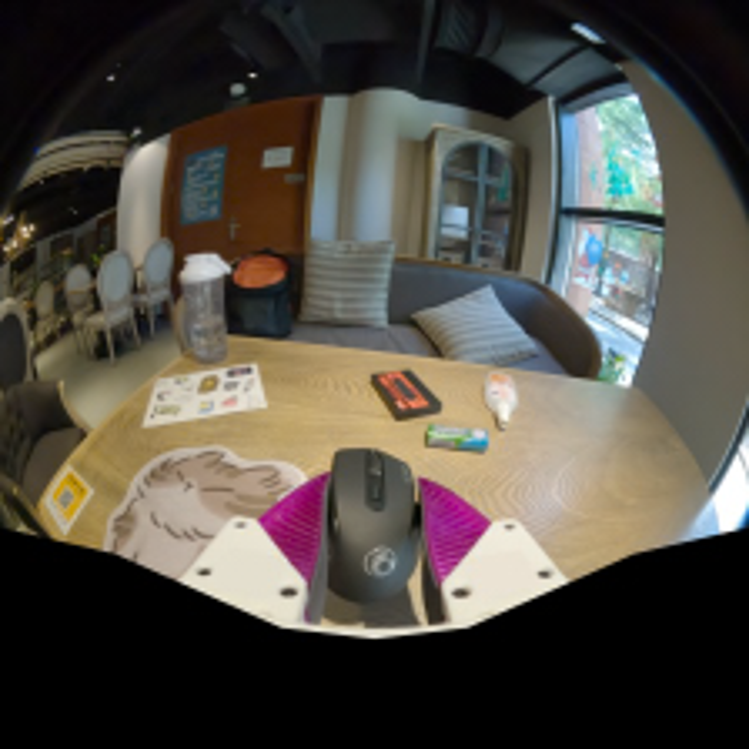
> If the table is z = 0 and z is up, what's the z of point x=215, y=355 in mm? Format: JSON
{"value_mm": 18}
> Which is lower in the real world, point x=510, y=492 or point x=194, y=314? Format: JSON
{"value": "point x=510, y=492"}
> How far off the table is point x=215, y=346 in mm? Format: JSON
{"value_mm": 36}
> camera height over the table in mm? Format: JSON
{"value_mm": 268}
